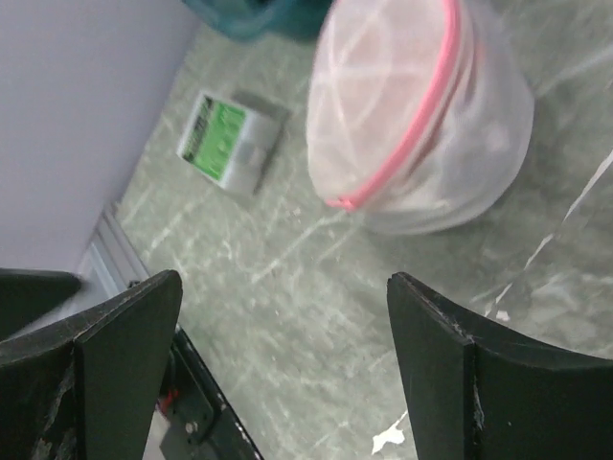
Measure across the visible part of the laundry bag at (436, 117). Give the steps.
Actual size ≈ 14.5 cm
Endpoints: (307, 117), (532, 117)
Size in the image = 532 - 307 = 225 px
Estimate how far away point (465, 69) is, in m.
0.219
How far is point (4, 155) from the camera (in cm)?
52.9
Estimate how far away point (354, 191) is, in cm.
25.6
